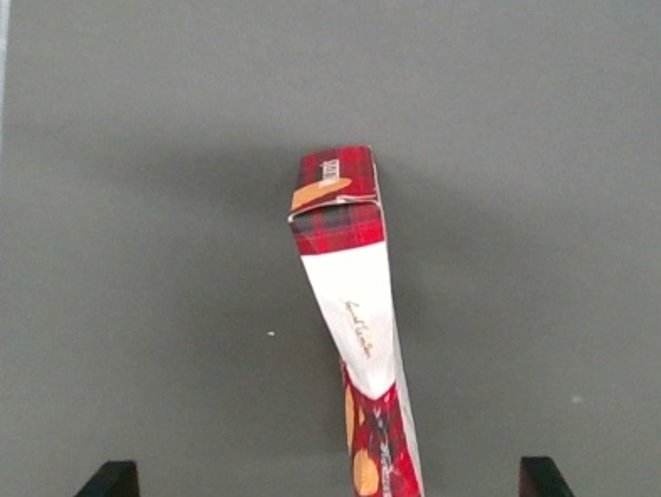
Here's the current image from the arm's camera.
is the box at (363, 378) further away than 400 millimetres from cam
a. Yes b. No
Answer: b
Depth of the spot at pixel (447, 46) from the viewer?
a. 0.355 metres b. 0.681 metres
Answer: a
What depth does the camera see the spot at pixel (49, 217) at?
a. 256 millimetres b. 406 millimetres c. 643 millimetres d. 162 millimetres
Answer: b
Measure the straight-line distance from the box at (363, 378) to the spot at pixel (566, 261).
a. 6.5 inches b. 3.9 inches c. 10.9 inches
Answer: a
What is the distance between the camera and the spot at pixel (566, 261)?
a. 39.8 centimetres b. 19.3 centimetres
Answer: a
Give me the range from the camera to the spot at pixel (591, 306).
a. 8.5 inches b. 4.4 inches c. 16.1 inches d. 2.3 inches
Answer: c
